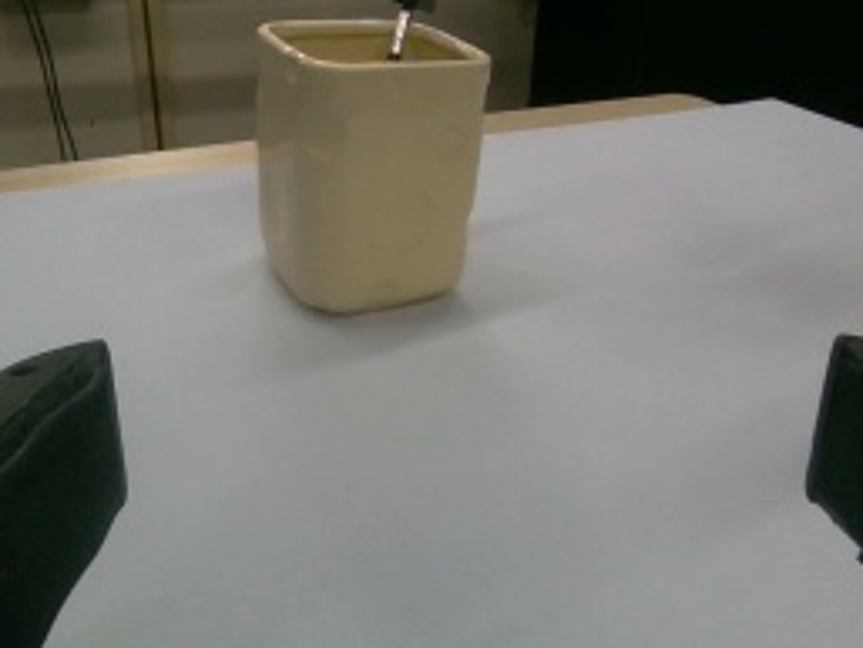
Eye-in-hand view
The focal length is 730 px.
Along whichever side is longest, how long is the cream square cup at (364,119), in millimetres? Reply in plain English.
A ruler laid along the cream square cup at (364,119) would read about 132 millimetres.
